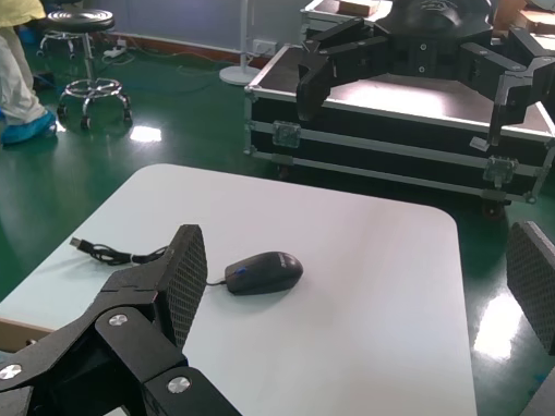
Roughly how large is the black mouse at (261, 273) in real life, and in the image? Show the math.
Physical size ≈ 10.9 cm
Edge pixels: (224, 279), (302, 267)
Size in the image = √((302 − 224)² + (279 − 267)²) = 79 px
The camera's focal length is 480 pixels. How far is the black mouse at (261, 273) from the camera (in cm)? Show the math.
Distance from the camera = focal length × physical size / size in the image = 480 × 10.9 / 79 = 66.2 cm
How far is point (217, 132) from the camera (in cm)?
265.4
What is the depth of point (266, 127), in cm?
202.7
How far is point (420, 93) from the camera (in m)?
2.129
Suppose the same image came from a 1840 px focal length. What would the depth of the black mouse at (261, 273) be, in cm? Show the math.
Distance from the camera = focal length × physical size / size in the image = 1840 × 10.9 / 79 = 253.9 cm
